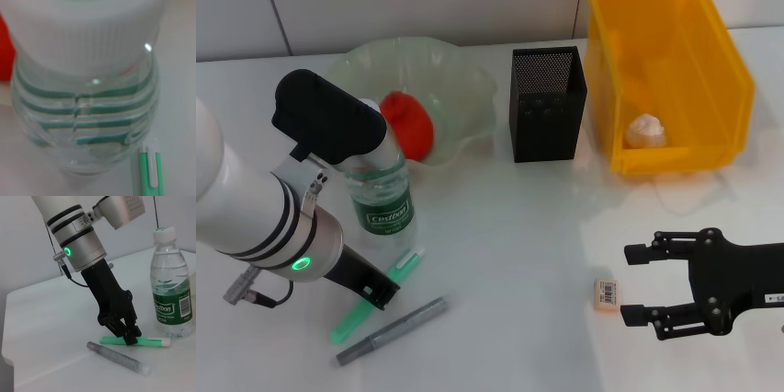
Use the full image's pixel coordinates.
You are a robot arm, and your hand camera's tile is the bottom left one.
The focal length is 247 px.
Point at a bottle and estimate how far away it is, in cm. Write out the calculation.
Position in the image: (171, 290)
Opposite edges: (163, 227), (176, 337)
Apparent size = sqrt((176 - 163)**2 + (337 - 227)**2) = 111 px
Real size ~ 17.5 cm
Distance from the camera = focal length * real size / apparent size = 247 * 17.5 / 111 = 38.9 cm
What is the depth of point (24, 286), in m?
0.858
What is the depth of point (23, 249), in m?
0.819
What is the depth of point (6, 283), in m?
0.834
